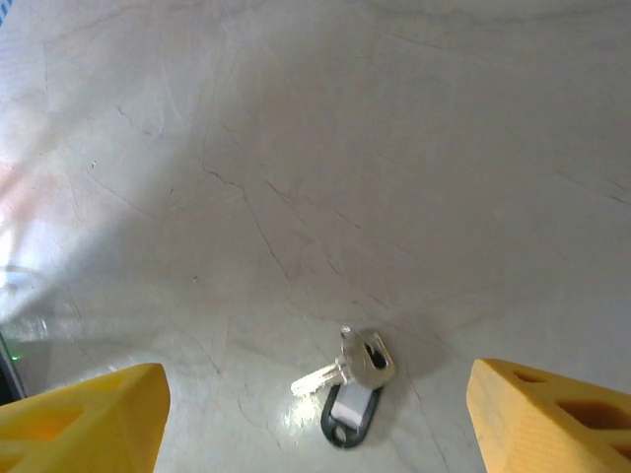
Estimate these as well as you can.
1. Is the keys at pixel (357, 363) located at a straight-line distance greater than 15 cm from the gripper's fingertips?
No
2. What direction should the gripper shift laterally to get closer to the tag at pixel (350, 413)?
right
3. Would 7 cm of travel straight ahead put the fingertips further forward than the tag at pixel (350, 413)?
Yes
